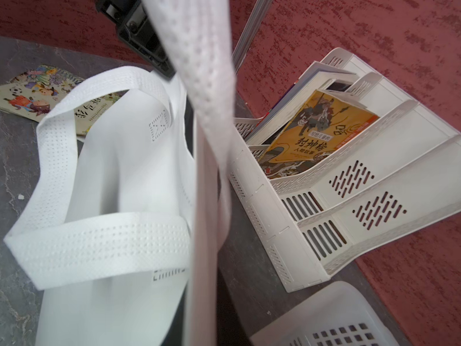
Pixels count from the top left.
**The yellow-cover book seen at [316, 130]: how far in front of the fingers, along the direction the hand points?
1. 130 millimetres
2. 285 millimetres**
2.

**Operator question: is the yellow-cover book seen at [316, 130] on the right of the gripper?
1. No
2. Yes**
2.

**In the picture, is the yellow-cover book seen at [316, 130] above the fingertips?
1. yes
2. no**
1.

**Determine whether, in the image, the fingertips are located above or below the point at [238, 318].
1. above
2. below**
1.

